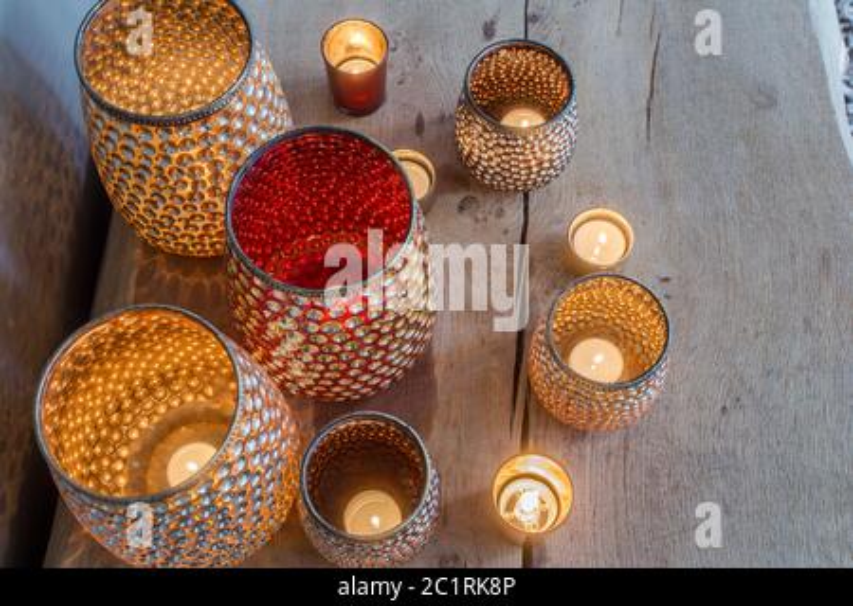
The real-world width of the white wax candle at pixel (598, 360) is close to 3.8cm.
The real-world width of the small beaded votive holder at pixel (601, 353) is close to 8.9cm.
